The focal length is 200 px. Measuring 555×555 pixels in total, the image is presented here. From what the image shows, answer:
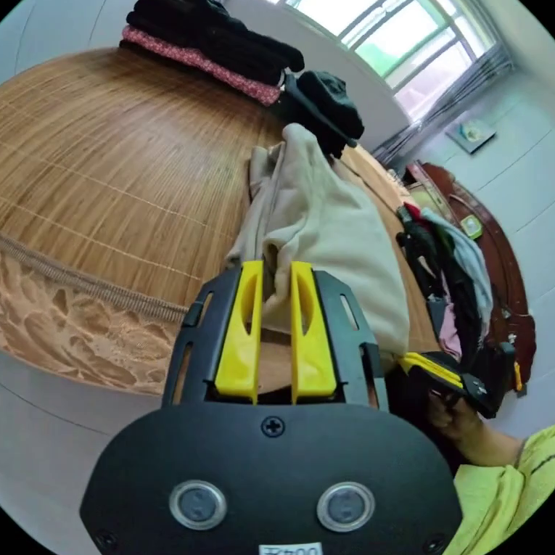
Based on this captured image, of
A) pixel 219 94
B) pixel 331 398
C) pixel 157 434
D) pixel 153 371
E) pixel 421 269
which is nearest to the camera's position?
pixel 157 434

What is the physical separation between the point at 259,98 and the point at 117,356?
0.865 metres

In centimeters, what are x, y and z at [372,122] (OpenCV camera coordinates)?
(136.6, -216.8, 220.0)

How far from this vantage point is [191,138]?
31.4 centimetres

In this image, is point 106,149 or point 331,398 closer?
point 331,398

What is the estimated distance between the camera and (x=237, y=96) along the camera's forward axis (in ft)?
1.830

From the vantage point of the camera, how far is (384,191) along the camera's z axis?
4.048 ft

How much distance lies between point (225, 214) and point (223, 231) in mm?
33

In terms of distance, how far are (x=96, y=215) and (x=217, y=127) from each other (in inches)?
14.17

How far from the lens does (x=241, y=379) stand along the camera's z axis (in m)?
0.065

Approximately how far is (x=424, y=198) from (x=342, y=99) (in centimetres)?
201.9

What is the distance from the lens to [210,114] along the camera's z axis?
0.394 meters

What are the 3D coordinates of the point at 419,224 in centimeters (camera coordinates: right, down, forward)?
(91.7, -33.0, 110.5)

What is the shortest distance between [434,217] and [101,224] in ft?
4.907

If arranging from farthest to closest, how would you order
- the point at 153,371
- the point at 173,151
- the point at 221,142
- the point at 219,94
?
the point at 219,94 → the point at 221,142 → the point at 173,151 → the point at 153,371

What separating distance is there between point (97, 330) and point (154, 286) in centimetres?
7.7

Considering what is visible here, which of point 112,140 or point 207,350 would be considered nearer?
point 207,350

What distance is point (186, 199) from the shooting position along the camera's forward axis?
0.829ft

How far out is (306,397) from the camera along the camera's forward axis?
0.064m

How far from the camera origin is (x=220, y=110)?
43.7cm

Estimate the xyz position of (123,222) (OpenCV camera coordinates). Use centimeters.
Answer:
(-17.3, -6.1, 18.6)

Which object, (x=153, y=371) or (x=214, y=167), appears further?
(x=214, y=167)

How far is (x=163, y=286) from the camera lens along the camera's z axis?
19.0 cm
